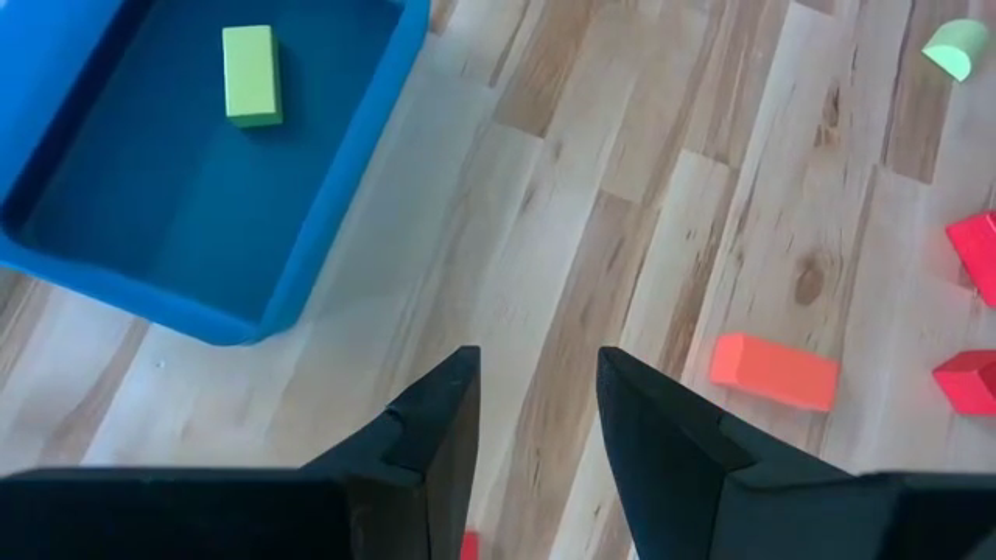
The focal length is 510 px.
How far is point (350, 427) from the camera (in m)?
0.298
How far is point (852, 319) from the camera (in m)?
0.330
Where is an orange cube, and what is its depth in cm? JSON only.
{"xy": [775, 372], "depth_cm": 29.1}
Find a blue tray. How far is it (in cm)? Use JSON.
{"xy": [171, 210], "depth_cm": 30.5}
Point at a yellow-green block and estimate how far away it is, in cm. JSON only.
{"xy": [254, 109], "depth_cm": 30.2}
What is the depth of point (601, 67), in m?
0.347
